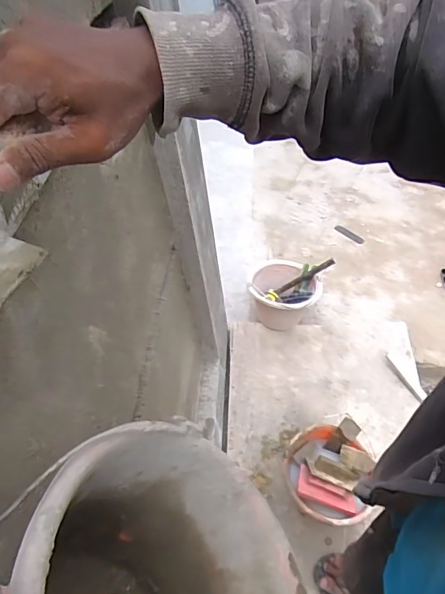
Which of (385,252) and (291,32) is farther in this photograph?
(385,252)

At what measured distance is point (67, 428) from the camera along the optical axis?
446 millimetres

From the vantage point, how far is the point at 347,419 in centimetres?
111.5

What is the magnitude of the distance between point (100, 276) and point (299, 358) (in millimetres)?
962

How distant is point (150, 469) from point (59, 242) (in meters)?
0.238

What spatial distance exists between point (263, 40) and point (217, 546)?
0.413 meters

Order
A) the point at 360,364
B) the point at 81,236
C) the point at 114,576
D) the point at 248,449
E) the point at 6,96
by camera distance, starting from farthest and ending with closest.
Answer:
the point at 360,364 > the point at 248,449 > the point at 81,236 > the point at 114,576 > the point at 6,96

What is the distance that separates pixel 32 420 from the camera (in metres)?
0.388

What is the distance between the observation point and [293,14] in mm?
278

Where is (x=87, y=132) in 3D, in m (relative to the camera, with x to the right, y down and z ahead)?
(-0.075, -0.092, 0.241)

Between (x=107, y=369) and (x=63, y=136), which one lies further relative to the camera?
(x=107, y=369)

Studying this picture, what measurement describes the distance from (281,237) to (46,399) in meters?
1.490

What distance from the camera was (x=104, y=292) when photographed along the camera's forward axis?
1.879 ft

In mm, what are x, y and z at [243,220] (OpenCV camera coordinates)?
(91, -325, 1845)

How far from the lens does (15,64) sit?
0.219 meters

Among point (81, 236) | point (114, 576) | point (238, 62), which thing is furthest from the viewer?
point (81, 236)

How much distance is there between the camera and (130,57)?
249 mm

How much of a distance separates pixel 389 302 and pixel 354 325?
0.183 meters

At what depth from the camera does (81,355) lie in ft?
1.640

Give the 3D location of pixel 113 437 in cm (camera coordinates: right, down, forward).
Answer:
(-7.9, 10.2, 31.8)

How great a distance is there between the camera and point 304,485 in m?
1.064

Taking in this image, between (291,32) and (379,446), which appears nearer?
(291,32)

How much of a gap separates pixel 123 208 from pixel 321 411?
0.940m
